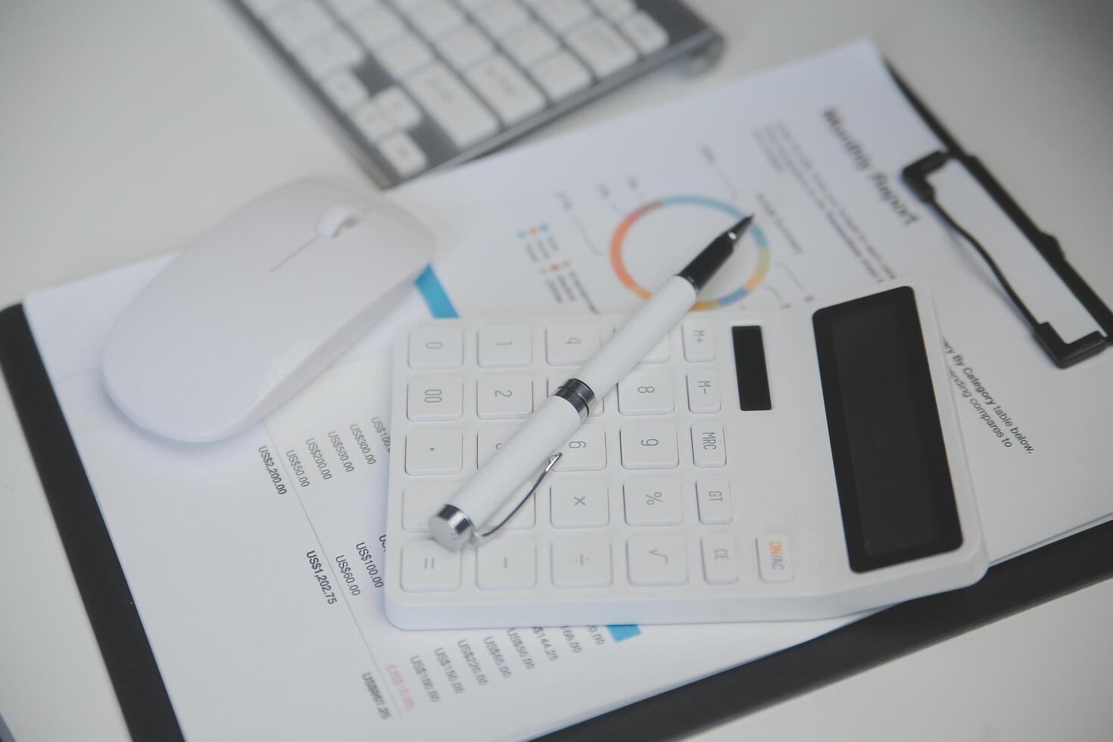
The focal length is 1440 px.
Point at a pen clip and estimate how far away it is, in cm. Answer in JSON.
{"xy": [522, 502], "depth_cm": 43.0}
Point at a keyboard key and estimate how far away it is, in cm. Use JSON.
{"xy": [452, 106], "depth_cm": 52.8}
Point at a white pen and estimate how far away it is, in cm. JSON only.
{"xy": [575, 404], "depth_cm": 44.0}
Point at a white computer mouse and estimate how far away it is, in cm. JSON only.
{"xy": [260, 308], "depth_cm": 45.6}
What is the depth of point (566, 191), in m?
0.525
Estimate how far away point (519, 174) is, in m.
0.527
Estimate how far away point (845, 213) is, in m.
0.517
